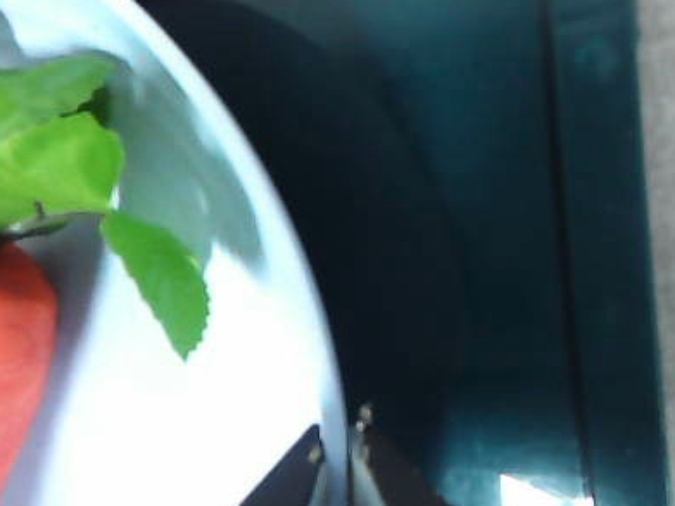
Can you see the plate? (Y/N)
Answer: Y.
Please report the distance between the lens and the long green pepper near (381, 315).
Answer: I can't answer that: there isn't a long green pepper in the photo.
